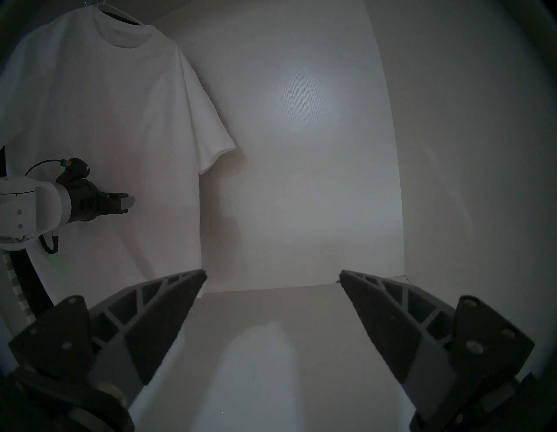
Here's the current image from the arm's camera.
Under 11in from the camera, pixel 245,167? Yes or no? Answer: no
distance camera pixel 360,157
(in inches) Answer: 21.0
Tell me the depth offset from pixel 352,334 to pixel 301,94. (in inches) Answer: 2.9
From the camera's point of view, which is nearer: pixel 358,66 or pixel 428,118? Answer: pixel 428,118
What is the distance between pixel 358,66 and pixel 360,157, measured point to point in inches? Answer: 8.8
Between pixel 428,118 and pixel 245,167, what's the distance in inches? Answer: 17.5
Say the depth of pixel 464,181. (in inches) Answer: 11.0
